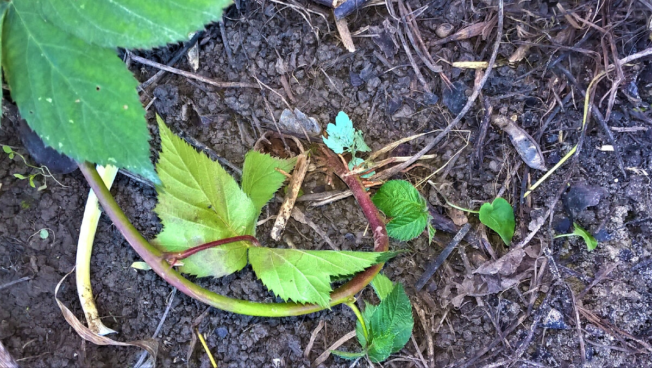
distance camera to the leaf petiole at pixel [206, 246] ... 196 mm
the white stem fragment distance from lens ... 206 mm
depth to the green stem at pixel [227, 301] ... 199 mm
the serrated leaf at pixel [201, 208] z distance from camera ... 199 mm
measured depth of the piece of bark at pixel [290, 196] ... 215 mm
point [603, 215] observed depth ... 218 mm
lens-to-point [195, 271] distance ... 199 mm
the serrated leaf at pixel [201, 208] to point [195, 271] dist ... 25 mm
